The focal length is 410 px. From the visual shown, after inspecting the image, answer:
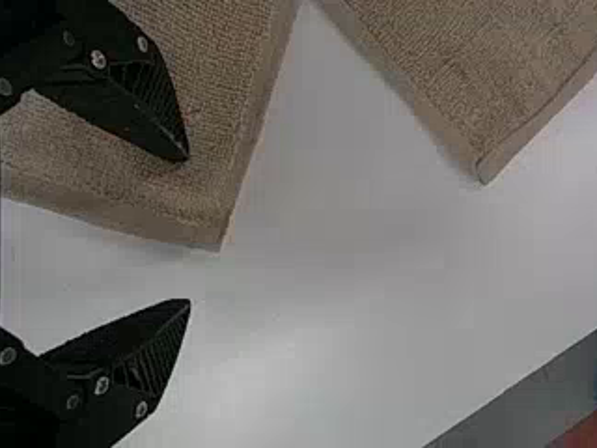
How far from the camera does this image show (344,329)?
24.1 cm

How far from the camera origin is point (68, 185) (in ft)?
0.62

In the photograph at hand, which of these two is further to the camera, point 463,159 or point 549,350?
point 549,350

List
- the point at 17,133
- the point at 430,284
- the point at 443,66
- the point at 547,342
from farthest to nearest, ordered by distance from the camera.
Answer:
the point at 547,342, the point at 430,284, the point at 443,66, the point at 17,133

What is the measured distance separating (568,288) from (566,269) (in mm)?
15

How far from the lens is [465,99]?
0.21 m

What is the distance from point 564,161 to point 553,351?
0.470 feet

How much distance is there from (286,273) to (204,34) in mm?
123

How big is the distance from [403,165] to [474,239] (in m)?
0.07

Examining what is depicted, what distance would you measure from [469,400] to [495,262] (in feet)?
0.35

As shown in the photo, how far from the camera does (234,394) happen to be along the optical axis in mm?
242

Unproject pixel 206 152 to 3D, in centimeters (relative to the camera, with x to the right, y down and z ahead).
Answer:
(-4.3, -3.4, 19.6)

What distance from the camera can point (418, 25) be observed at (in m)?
0.19

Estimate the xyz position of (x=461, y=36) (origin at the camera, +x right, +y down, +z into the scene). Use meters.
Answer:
(0.083, -0.096, 0.197)

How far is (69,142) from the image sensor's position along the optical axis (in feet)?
0.60

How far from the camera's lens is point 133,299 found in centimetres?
21.4

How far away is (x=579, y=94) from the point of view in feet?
0.71

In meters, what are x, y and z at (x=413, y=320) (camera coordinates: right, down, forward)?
(0.072, 0.060, 0.248)

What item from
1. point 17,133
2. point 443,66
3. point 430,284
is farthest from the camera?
point 430,284

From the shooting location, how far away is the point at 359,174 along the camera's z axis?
21.2cm

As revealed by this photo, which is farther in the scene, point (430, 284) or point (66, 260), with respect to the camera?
point (430, 284)

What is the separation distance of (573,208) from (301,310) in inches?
7.25

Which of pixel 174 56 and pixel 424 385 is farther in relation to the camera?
pixel 424 385
